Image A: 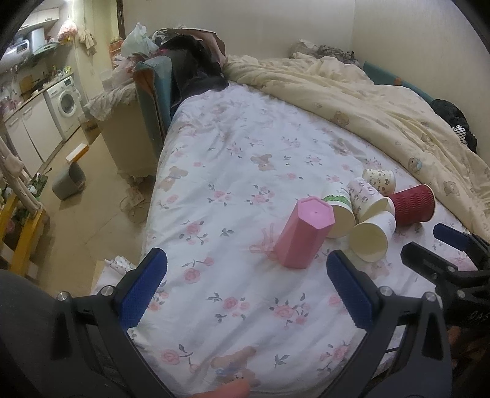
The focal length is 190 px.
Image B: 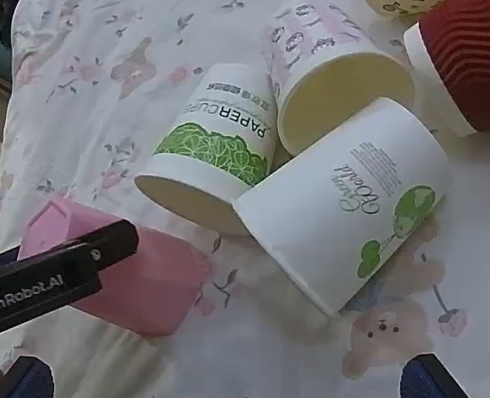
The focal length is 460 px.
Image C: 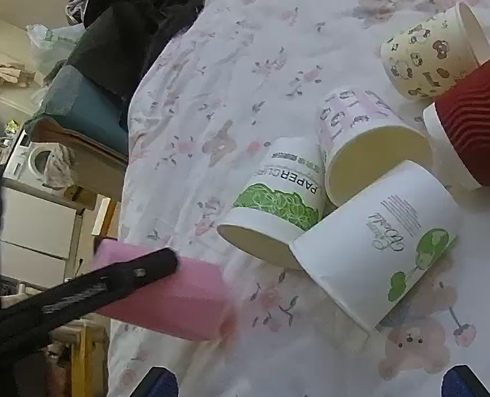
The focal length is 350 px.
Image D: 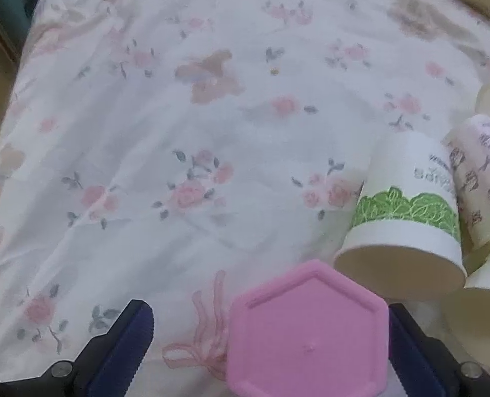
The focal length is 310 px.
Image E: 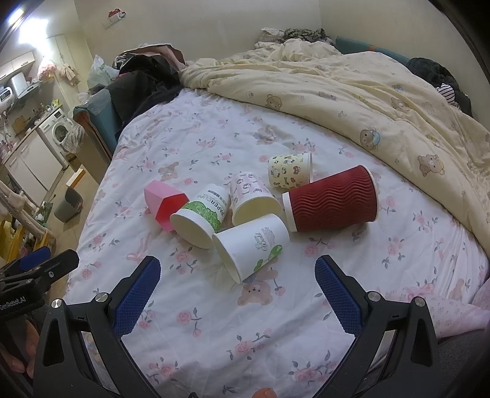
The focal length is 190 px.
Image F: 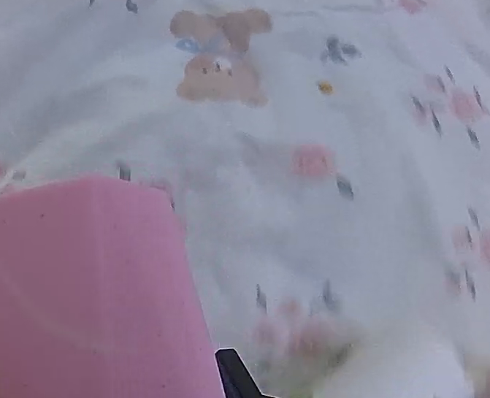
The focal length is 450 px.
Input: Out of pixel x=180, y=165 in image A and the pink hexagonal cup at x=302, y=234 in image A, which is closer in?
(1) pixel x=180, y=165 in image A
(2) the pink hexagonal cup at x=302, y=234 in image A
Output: (2) the pink hexagonal cup at x=302, y=234 in image A
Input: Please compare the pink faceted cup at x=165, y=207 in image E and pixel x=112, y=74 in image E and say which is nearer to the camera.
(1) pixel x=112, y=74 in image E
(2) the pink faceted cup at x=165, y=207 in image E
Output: (2) the pink faceted cup at x=165, y=207 in image E
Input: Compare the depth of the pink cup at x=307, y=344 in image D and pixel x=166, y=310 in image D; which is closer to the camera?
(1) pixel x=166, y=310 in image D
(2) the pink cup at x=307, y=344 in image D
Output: (2) the pink cup at x=307, y=344 in image D
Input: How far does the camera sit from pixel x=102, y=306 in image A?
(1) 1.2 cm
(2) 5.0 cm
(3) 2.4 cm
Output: (2) 5.0 cm
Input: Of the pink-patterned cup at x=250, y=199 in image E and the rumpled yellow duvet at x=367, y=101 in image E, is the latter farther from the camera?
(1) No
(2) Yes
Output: (2) Yes
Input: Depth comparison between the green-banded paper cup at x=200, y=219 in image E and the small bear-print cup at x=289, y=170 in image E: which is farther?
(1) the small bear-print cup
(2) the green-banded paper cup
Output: (1) the small bear-print cup
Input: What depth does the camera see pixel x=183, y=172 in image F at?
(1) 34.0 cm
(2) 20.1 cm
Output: (2) 20.1 cm
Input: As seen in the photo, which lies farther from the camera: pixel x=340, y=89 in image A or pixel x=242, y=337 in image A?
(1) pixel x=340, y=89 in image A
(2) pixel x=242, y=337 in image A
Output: (1) pixel x=340, y=89 in image A
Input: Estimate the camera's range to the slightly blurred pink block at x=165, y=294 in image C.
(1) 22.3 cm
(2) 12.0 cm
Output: (1) 22.3 cm
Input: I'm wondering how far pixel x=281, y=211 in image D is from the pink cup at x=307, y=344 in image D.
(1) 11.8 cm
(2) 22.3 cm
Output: (1) 11.8 cm
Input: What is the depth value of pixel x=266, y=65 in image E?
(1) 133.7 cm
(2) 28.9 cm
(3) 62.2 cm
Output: (3) 62.2 cm
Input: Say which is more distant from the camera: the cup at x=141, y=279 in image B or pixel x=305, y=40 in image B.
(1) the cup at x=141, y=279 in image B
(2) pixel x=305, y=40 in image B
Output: (1) the cup at x=141, y=279 in image B
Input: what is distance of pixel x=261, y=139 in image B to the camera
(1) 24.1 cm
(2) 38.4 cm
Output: (1) 24.1 cm
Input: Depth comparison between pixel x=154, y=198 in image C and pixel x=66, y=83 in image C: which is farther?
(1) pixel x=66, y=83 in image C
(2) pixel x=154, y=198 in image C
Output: (1) pixel x=66, y=83 in image C
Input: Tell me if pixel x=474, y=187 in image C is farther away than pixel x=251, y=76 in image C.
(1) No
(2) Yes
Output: (1) No
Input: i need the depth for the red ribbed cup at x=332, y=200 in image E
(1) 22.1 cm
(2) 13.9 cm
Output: (1) 22.1 cm
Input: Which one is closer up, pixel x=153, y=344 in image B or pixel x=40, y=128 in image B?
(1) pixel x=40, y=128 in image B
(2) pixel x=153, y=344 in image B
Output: (2) pixel x=153, y=344 in image B
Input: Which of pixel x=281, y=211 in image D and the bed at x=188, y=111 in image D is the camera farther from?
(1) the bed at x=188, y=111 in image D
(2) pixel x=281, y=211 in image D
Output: (1) the bed at x=188, y=111 in image D
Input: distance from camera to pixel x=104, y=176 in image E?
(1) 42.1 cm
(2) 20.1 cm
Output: (1) 42.1 cm
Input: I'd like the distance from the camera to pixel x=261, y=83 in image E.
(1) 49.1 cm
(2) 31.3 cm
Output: (1) 49.1 cm
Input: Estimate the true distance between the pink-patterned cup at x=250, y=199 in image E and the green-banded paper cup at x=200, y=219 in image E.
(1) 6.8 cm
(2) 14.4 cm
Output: (1) 6.8 cm
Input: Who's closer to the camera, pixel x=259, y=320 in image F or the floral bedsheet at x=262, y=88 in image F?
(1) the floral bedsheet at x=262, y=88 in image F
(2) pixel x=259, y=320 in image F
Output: (2) pixel x=259, y=320 in image F
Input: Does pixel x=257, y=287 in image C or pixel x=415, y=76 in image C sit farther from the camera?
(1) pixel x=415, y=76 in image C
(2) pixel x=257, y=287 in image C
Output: (2) pixel x=257, y=287 in image C
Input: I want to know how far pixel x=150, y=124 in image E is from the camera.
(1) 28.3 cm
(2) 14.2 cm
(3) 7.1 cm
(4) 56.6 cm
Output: (4) 56.6 cm
